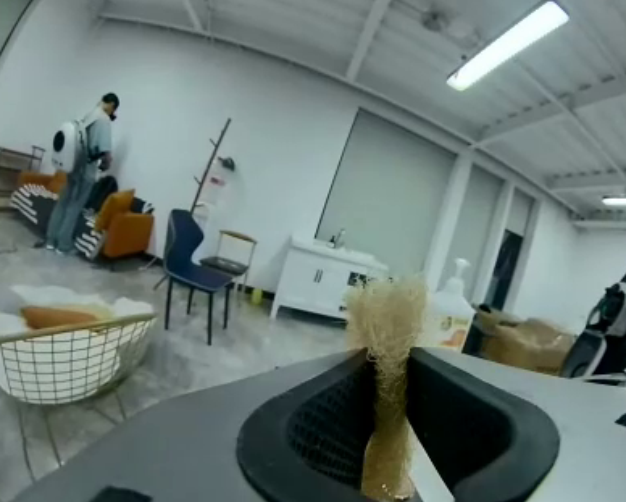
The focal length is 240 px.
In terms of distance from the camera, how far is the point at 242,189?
9.199ft

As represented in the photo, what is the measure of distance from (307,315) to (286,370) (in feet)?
8.81

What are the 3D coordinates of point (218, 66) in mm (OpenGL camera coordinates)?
(-1302, 2199, -2631)

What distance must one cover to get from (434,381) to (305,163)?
9.735ft

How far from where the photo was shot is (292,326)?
7.776ft

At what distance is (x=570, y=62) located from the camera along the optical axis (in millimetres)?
907

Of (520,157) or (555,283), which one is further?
(555,283)

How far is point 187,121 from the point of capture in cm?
268.4

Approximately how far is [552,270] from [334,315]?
4034 millimetres

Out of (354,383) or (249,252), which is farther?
(249,252)

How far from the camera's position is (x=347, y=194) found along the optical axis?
296.8 centimetres

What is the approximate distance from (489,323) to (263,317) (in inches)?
103.91

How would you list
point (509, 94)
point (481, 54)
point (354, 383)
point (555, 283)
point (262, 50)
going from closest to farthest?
point (354, 383) < point (481, 54) < point (509, 94) < point (262, 50) < point (555, 283)

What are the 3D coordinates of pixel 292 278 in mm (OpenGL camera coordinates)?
(-199, -267, -2451)

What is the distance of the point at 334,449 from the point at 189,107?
11.392 feet

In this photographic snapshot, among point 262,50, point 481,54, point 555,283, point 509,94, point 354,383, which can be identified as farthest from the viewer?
point 555,283

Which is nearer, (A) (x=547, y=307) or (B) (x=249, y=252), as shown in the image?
(B) (x=249, y=252)

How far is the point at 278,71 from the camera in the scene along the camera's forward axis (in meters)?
2.68

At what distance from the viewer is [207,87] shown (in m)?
2.65

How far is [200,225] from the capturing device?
2630 millimetres

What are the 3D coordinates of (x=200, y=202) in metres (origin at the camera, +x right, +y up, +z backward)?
(-1.195, 0.486, -2.591)

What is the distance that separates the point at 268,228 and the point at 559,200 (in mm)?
4904

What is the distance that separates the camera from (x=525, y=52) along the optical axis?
44.31 inches
